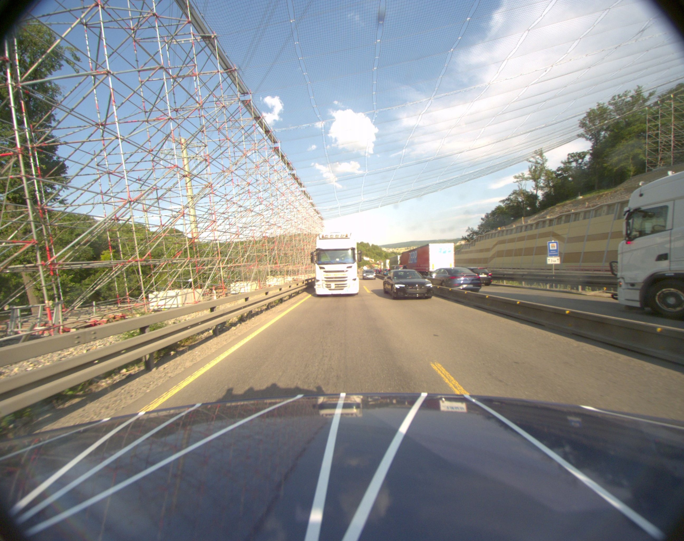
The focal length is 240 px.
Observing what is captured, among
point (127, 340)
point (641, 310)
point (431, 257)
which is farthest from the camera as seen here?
point (431, 257)

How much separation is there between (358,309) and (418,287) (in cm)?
390

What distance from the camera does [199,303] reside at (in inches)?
497

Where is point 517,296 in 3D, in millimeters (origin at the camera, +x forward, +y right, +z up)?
(12106, 8767, -1184)

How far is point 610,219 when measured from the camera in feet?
163

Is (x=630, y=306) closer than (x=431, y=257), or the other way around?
(x=630, y=306)

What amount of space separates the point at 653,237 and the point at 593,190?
10532cm

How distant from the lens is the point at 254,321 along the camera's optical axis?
8.06m

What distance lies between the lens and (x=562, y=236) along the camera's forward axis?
60.9 metres

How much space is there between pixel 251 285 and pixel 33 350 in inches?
526

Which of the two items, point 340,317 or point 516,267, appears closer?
point 340,317

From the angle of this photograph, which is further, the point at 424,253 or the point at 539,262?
the point at 539,262

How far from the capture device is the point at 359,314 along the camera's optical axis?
8680 mm

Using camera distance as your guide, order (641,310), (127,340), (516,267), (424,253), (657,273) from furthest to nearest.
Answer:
(516,267), (424,253), (641,310), (657,273), (127,340)

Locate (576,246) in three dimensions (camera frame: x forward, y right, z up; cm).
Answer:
(5663, 5490, 626)

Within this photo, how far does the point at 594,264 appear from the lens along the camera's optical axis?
51853 millimetres

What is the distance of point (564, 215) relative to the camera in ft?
201

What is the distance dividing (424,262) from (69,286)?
32020mm

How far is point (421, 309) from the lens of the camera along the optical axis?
30.1 feet

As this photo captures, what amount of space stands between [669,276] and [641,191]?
250 centimetres

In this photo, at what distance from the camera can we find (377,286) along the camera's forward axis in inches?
835

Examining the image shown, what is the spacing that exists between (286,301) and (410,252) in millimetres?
23881

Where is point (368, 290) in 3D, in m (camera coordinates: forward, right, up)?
(17.53, 1.81, -1.30)
